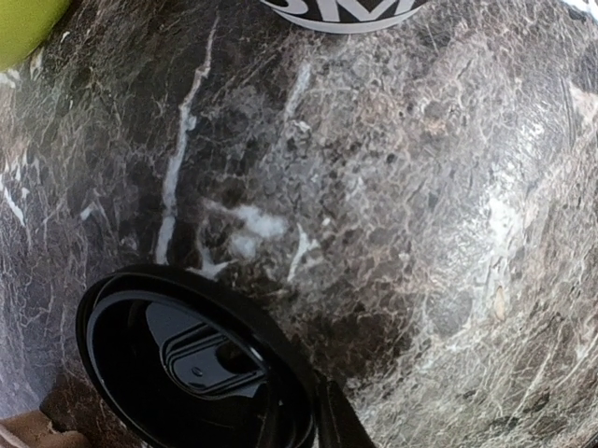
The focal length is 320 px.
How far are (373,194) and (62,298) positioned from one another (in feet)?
0.469

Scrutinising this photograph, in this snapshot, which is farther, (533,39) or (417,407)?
(417,407)

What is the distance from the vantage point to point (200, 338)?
99 millimetres

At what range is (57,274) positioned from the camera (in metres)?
0.120

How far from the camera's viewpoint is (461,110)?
0.079 meters

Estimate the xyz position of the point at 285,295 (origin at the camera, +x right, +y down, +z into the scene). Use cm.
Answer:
(-0.2, 2.2, 9.9)

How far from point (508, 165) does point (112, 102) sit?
13.5 cm

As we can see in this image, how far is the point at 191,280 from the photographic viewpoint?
0.087 metres

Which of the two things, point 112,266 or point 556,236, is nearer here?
point 556,236

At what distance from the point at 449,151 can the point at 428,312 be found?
49mm

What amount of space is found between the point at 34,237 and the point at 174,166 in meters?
0.092

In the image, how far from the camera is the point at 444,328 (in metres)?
0.091

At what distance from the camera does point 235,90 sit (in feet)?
0.298

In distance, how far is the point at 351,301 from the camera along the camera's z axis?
0.314 ft

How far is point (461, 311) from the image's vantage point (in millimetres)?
89

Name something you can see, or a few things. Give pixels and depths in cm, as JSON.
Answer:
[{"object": "worktop", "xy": [421, 233], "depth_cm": 8.8}, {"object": "lid", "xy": [187, 373], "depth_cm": 10.3}]

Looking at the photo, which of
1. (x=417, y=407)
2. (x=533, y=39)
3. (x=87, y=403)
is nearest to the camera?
(x=533, y=39)

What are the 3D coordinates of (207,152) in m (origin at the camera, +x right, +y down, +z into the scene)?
(-0.026, -0.023, 0.096)
